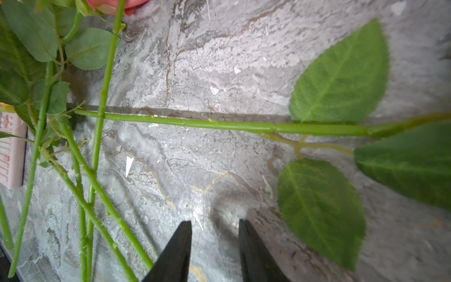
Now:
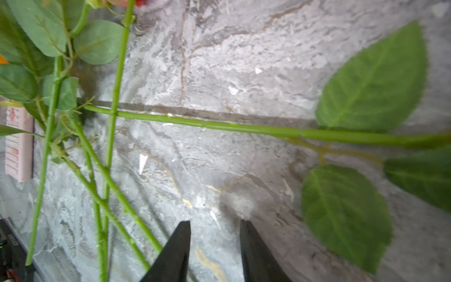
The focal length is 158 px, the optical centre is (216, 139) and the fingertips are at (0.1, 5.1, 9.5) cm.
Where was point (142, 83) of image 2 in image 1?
[130, 87]
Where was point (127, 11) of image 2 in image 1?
[116, 18]
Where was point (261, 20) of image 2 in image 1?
[238, 24]
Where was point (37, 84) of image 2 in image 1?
[28, 89]
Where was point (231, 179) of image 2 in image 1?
[213, 178]
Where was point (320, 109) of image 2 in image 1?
[292, 103]
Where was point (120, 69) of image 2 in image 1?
[108, 72]
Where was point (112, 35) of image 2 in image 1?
[104, 42]
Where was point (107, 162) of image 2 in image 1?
[93, 164]
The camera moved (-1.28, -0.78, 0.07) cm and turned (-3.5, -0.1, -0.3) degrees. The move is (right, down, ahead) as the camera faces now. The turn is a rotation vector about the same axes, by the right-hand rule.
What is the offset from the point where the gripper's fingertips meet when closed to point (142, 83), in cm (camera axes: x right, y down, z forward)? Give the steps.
Same point in image 1: (130, 87)
Lens distortion: small
With the camera's turn undone = (130, 87) rotated by (3.5, 0.1, 0.3) degrees = (129, 76)
Disparity in x = 129 − 142 = -13 px
Pixels from centre = 129 − 216 = -87 px
Depth = (focal length × move right − pixels from centre × move ahead) ÷ disparity = (158 × (-1.28) − (-87) × 0.07) ÷ (-13) = (-202.24 − (-6.09)) ÷ (-13) = -196.15 ÷ (-13) = 15.1 cm
Right of the camera ≈ -7.1 cm
Down from the camera ≈ -5.0 cm
Offset = (right, down, depth) − fingertips = (-7.1, -5.0, 15.1) − (0.1, 5.1, 9.5) = (-7.2, -10.1, 5.6) cm
Between the fingers? no
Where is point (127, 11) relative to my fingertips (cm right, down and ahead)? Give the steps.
Same point in image 1: (116, 18)
Lens distortion: small
With the camera's turn undone = (116, 18) rotated by (3.5, 0.1, 0.3) degrees = (112, 2)
Disparity in x = 112 − 127 = -15 px
Pixels from centre = 112 − 216 = -104 px
Depth = (focal length × move right − pixels from centre × move ahead) ÷ disparity = (158 × (-1.28) − (-104) × 0.07) ÷ (-15) = (-202.24 − (-7.28)) ÷ (-15) = -194.96 ÷ (-15) = 13.0 cm
Right of the camera ≈ -7.3 cm
Down from the camera ≈ -9.8 cm
Offset = (right, down, depth) − fingertips = (-7.3, -9.8, 13.0) − (0.1, 5.1, 9.5) = (-7.4, -14.9, 3.5) cm
Between the fingers? no
